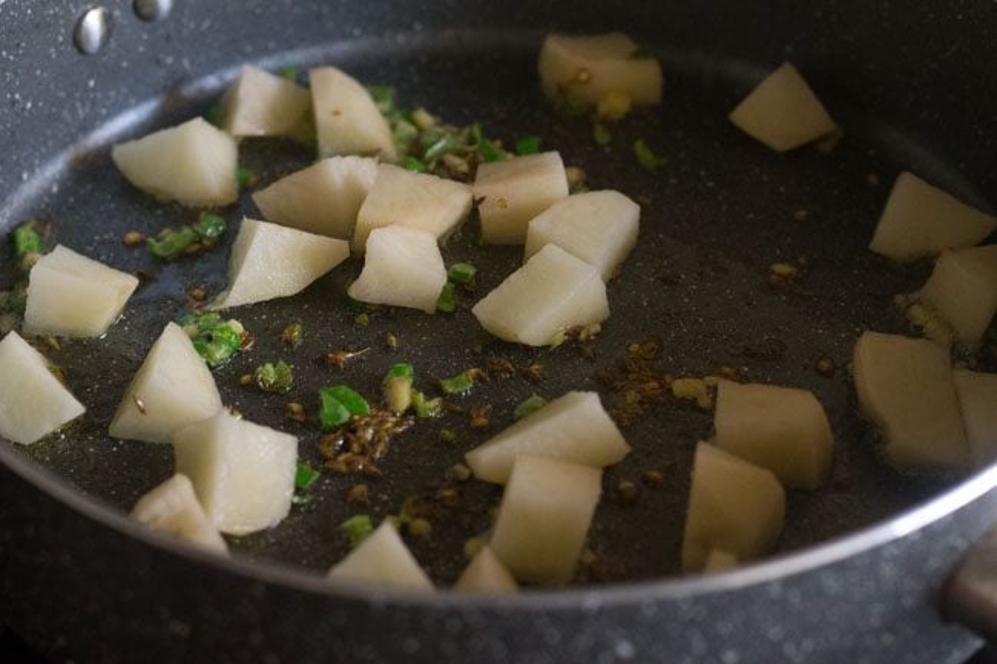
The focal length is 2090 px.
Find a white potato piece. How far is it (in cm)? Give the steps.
Location: (552, 439)
Opposite edges: (467, 459), (614, 424)
Span in the image = sqrt((614 - 467)^2 + (459 - 424)^2) = 151 px
True span ≈ 3.2 cm
Depth = focal length * true span / span in the image = 2090 * 3.2 / 151 = 44.3 cm
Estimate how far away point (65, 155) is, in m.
0.526
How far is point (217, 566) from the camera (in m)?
0.362
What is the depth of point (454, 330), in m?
0.481
